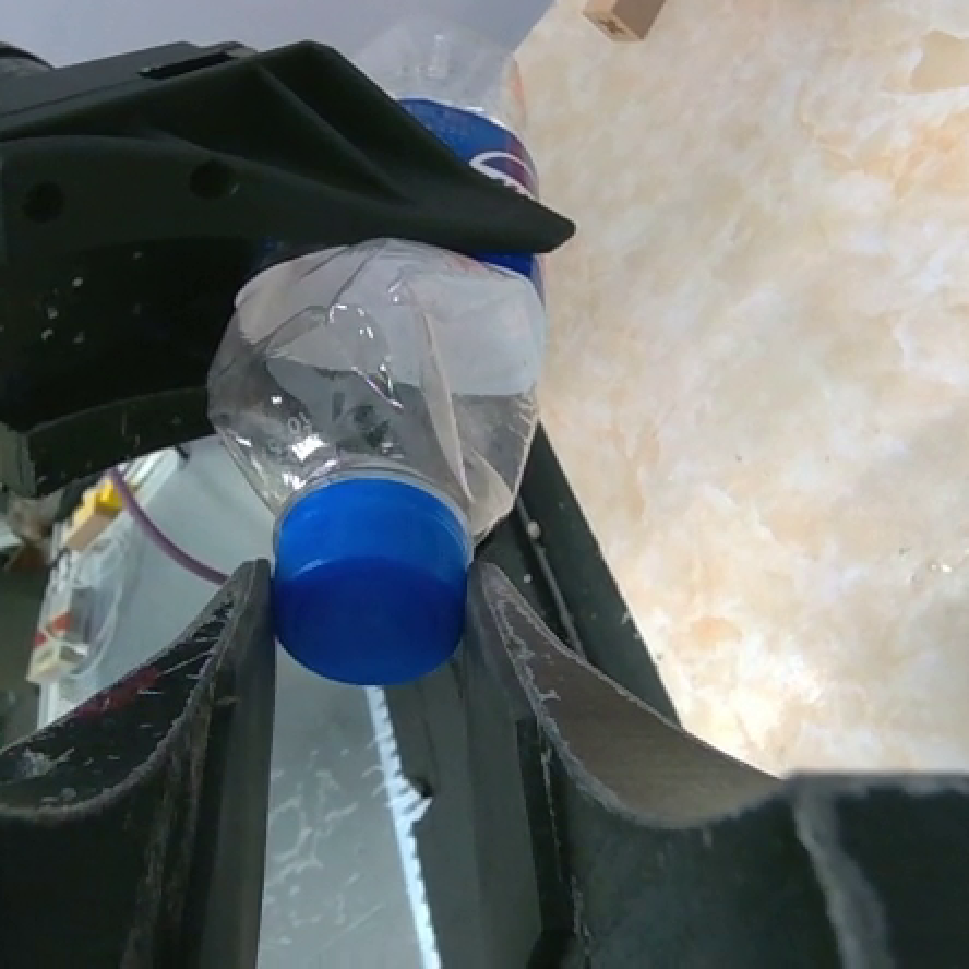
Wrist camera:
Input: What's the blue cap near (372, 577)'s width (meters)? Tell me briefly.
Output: 0.027 m, roughly.
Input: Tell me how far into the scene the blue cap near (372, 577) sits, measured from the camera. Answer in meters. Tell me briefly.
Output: About 0.132 m from the camera.
